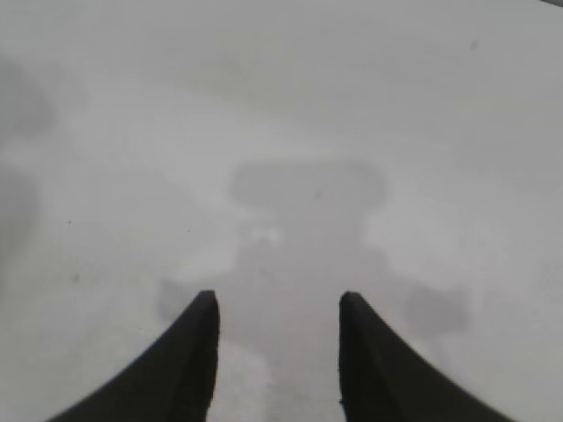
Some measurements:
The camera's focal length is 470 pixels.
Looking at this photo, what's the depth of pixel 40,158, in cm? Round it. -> 28 centimeters.
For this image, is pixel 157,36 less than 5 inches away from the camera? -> No.
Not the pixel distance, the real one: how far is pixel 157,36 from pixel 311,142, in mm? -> 114 millimeters.
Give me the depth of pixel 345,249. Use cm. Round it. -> 27 centimeters.
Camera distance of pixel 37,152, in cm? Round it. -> 28 centimeters.
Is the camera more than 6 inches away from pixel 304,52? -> Yes.
